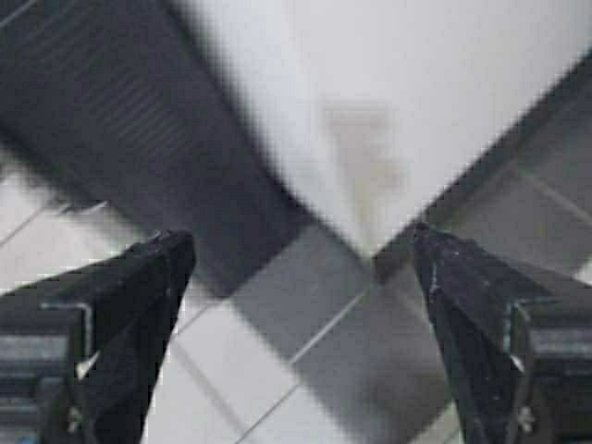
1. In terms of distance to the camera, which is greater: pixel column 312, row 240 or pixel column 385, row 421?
pixel column 312, row 240
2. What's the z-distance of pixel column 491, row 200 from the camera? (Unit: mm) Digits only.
1313
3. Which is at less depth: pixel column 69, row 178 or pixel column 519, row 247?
pixel column 69, row 178
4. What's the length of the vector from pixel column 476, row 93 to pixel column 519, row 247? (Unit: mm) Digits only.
385
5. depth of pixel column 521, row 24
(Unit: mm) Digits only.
989
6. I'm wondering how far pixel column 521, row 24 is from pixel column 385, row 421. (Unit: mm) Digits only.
772
